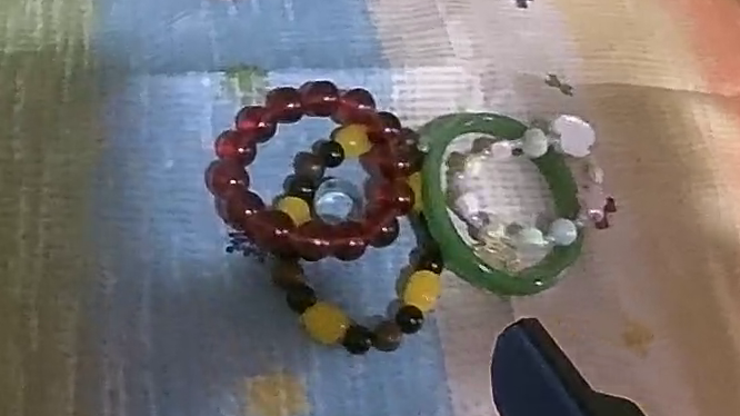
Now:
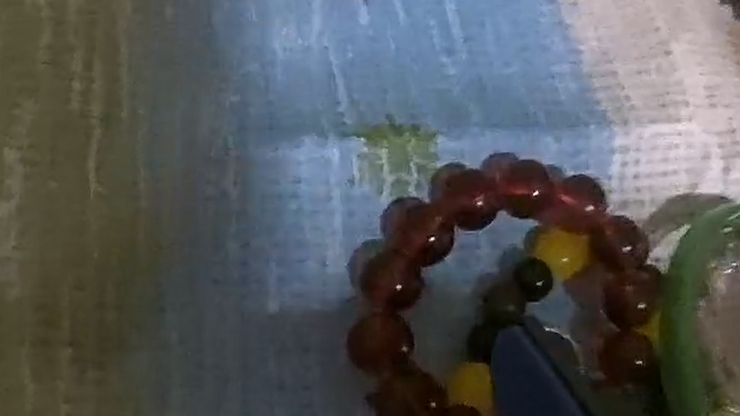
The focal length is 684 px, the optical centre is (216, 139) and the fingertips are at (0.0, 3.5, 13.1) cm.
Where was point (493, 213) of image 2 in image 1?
[302, 112]
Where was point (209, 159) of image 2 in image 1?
[133, 85]
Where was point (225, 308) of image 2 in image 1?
[139, 166]
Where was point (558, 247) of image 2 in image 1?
[349, 135]
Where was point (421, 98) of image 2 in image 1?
[263, 54]
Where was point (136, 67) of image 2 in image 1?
[93, 39]
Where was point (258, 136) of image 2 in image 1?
[162, 71]
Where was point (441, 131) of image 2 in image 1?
[272, 69]
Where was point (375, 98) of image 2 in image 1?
[234, 54]
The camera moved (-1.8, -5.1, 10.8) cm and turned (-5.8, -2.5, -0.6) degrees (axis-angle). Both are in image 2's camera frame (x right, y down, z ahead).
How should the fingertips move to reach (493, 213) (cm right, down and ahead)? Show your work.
Same point in image 1: (302, 112)
Lens distortion: significant, but it mostly cancels in the depth
Without the rotation = (302, 112) rotated by (5.8, 2.5, 0.6) degrees = (334, 43)
Shift in y = 43 − 213 = -170 px
Pixels from centre = 43 − 139 = -96 px
Depth = (focal length × move down − pixels from centre × move ahead) ÷ shift = (684 × (-5.1) − (-96) × 10.8) ÷ (-170) = (-3488.4 − (-1036.8)) ÷ (-170) = -2451.6 ÷ (-170) = 14.4 cm
Right of the camera ≈ 6.2 cm
Down from the camera ≈ 1.6 cm
Offset = (right, down, depth) − fingertips = (6.2, 1.6, 14.4) − (0.0, 3.5, 13.1) = (6.2, -1.9, 1.3) cm
Between the fingers? no
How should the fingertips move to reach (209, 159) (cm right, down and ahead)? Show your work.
Same point in image 1: (133, 85)
Lens distortion: small
Without the rotation = (133, 85) rotated by (5.8, 2.5, 0.6) degrees = (163, 14)
Shift in y = 14 − 159 = -145 px
Pixels from centre = 14 − 139 = -125 px
Depth = (focal length × move down − pixels from centre × move ahead) ÷ shift = (684 × (-5.1) − (-125) × 10.8) ÷ (-145) = (-3488.4 − (-1350)) ÷ (-145) = -2138.4 ÷ (-145) = 14.7 cm
Right of the camera = (x − centre x) × depth ÷ focal length = (209 − 216) × 14.7 ÷ 684 = -0.2 cm
Down from the camera = (y − centre y) × depth ÷ focal length = (159 − 139) × 14.7 ÷ 684 = 0.4 cm
Offset = (right, down, depth) − fingertips = (-0.2, 0.4, 14.7) − (0.0, 3.5, 13.1) = (-0.2, -3.1, 1.6) cm
Between the fingers? no
